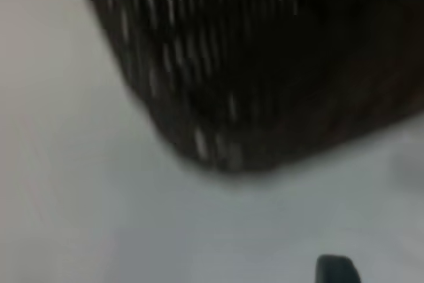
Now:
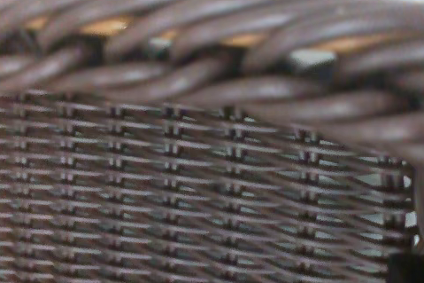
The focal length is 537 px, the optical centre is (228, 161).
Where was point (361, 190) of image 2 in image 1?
out of view
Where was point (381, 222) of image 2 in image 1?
out of view
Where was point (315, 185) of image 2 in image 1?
out of view
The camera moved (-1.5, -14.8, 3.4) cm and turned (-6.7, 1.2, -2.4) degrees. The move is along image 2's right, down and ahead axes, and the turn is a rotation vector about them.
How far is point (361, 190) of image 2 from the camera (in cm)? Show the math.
Same point in image 1: out of view, so can't triangulate
Estimated depth ≈ 17.0 cm
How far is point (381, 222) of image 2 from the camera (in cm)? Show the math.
Same point in image 1: out of view, so can't triangulate
Estimated depth ≈ 17.2 cm
